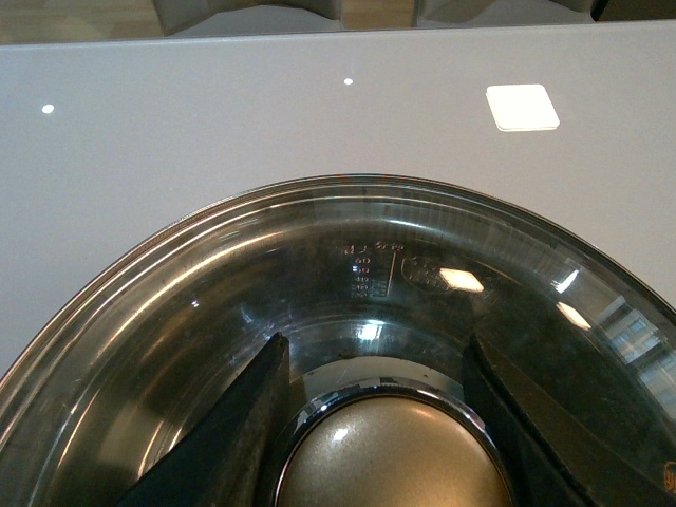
(1) What's the z-distance of the spot at pixel [440, 130] from the camera? Roughly is fine.
Solution: approximately 405 mm
(2) What's the z-distance of the spot at pixel [118, 273] from the camera? Roughly is fine.
Solution: approximately 152 mm
(3) What's the z-distance of the metal knob near [385, 461] from the camera? Roughly is fine.
Solution: approximately 75 mm
(4) What's the z-distance of the spot at pixel [636, 80] from the camera? Roughly is fine.
Solution: approximately 439 mm
